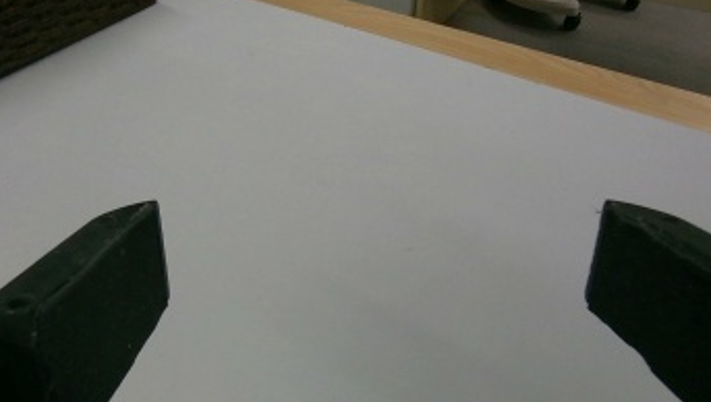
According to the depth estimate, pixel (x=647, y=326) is eight centimetres from the camera.
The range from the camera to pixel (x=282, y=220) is twenty-eight centimetres.
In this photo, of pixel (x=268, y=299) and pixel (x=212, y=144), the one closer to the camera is pixel (x=268, y=299).
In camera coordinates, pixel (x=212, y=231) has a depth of twenty-eight centimetres.
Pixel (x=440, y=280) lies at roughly twenty-six centimetres from the camera.
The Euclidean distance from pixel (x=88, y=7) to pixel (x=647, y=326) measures fifty-two centimetres.
